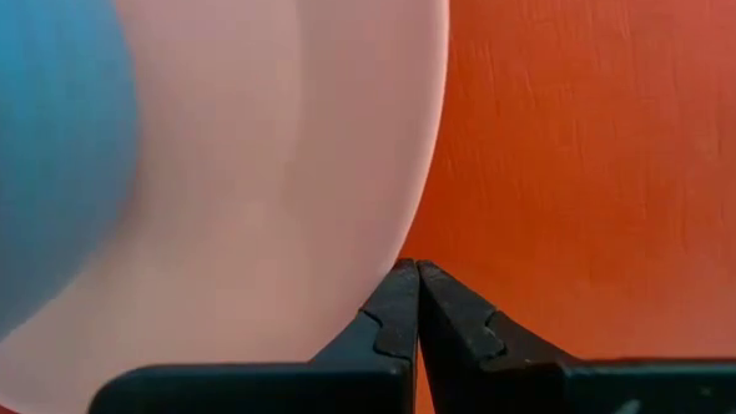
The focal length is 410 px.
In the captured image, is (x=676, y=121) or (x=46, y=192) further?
(x=46, y=192)

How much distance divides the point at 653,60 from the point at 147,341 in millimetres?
169

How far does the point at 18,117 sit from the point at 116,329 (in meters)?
0.07

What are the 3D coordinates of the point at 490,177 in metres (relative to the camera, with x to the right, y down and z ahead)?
(0.034, -0.008, 0.111)

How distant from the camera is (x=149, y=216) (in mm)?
133

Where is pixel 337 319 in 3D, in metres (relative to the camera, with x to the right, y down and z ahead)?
(-0.009, 0.033, 0.117)

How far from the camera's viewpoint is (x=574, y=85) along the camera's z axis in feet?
0.33

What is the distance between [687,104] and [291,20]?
10.3cm

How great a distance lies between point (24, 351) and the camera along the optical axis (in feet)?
0.47

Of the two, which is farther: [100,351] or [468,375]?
[100,351]

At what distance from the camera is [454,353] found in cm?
6.8

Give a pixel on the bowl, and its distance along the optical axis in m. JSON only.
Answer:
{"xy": [39, 142], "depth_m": 0.128}

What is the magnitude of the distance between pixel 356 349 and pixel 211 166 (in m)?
0.09

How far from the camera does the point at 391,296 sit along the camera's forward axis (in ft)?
0.27

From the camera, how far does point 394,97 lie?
0.11 m

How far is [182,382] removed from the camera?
1.41 inches

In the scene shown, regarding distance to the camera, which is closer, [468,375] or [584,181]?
[468,375]

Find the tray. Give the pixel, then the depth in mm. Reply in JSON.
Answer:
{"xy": [338, 142], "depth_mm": 112}

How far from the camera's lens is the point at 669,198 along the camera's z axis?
10.0 cm
